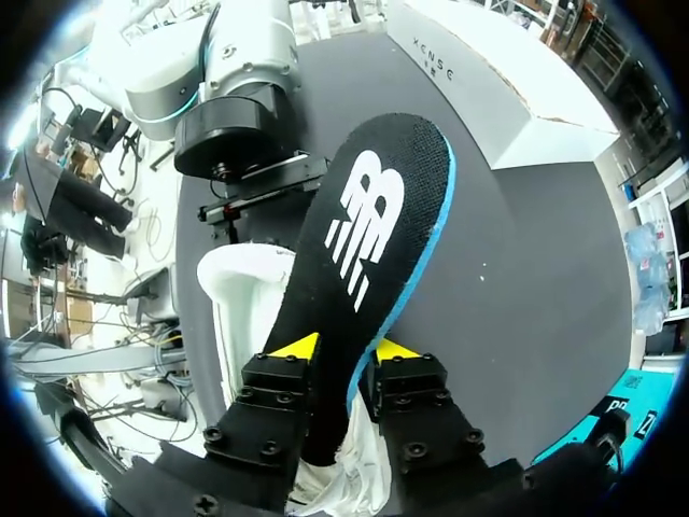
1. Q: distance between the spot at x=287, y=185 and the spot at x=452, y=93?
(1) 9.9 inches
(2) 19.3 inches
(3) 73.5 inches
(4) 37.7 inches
(1)
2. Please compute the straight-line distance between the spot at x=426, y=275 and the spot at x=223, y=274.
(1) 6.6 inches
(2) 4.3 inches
(1)
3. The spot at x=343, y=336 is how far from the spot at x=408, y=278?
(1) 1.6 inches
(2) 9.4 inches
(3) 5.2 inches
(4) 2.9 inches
(1)
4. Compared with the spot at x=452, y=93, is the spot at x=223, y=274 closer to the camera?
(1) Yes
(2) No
(1)
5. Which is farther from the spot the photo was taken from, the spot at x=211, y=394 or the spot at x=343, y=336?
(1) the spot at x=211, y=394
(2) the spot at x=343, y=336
(1)
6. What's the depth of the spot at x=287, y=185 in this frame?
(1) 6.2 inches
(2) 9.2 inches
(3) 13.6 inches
(1)
